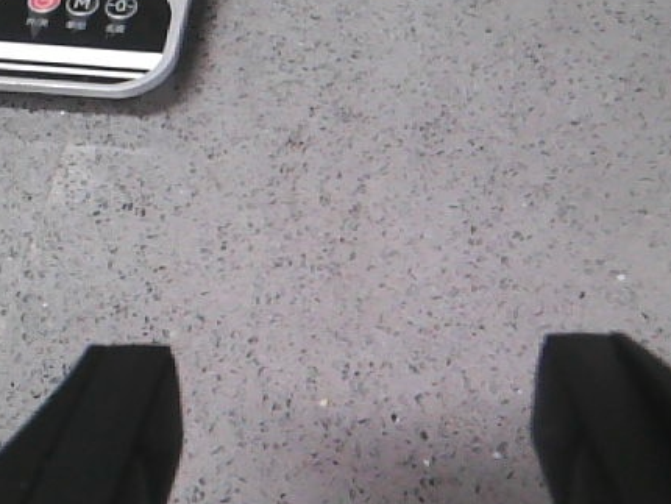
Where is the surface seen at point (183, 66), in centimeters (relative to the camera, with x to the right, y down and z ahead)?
(-6.0, -7.3, 29.9)

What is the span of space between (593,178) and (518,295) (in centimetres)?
5.6

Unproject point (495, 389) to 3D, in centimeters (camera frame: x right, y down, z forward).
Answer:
(5.0, 4.3, 24.5)

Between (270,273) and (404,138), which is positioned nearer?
(270,273)

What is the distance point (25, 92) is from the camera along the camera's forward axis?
0.294m

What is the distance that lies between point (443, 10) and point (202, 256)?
14.4 cm

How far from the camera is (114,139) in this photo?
0.284m

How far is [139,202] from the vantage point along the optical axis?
0.273m

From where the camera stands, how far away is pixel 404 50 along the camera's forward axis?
30.2cm

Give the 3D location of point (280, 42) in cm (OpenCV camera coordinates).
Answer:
(-2.2, -8.4, 30.4)

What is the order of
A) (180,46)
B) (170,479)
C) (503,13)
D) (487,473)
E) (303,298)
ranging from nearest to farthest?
(170,479) → (487,473) → (303,298) → (180,46) → (503,13)

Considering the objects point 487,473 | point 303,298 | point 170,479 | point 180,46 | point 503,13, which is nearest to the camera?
point 170,479

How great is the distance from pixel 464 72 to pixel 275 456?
0.160 meters

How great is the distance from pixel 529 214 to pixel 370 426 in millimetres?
93

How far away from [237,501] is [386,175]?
12.0 cm

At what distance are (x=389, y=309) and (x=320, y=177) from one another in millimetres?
56

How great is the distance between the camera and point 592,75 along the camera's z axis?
297 mm

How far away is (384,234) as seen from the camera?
0.268 meters

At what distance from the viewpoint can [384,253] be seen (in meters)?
0.265

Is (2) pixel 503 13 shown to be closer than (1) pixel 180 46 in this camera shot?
No

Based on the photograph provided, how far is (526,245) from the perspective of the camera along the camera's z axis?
266 mm

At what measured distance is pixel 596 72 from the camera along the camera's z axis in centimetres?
29.7

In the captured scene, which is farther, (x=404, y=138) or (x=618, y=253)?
(x=404, y=138)
